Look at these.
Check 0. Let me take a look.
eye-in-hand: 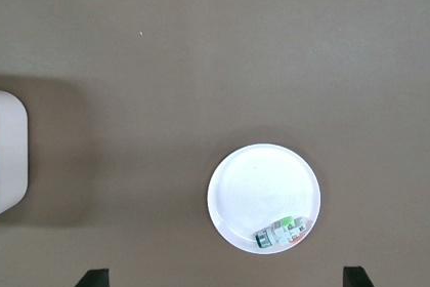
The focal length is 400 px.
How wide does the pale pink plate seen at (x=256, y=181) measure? Side to side, the width of the pale pink plate seen at (x=256, y=181) is about 18 cm.
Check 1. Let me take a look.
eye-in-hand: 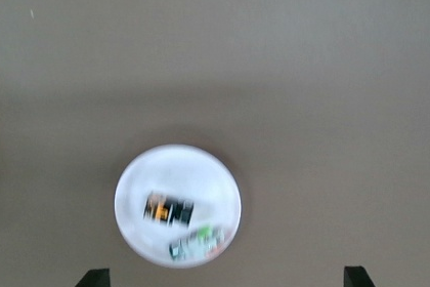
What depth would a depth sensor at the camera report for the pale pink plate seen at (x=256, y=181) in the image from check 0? The pale pink plate seen at (x=256, y=181) in the image from check 0 sits 66 cm from the camera.
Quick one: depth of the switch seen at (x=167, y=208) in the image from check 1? The photo places the switch seen at (x=167, y=208) in the image from check 1 at a depth of 56 cm.
